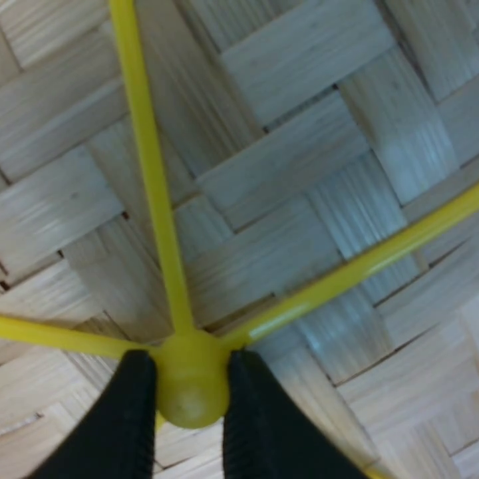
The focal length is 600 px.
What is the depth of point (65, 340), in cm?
12.2
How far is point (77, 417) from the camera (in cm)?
13.1
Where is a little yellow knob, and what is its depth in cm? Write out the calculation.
Position in the image: (191, 356)
Edge pixels: (189, 332), (197, 428)
Apparent size = √((197 − 189)² + (428 − 332)²) = 96 px
True size ≈ 1.8 cm
Distance = focal length × true size ÷ apparent size = 600 × 1.8 ÷ 96 = 11.2 cm
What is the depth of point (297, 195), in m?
0.115
